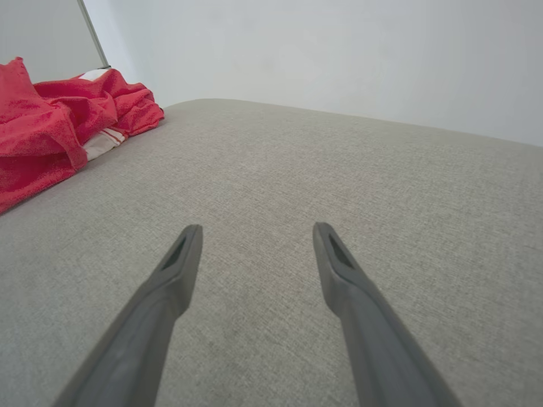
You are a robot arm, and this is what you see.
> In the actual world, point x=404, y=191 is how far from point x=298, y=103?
Approx. 484 mm.
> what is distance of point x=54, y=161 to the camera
Approx. 300 mm.
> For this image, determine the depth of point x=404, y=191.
Approx. 191 mm.
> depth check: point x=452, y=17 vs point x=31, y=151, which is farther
Point x=452, y=17.
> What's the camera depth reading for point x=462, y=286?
Approx. 127 mm.
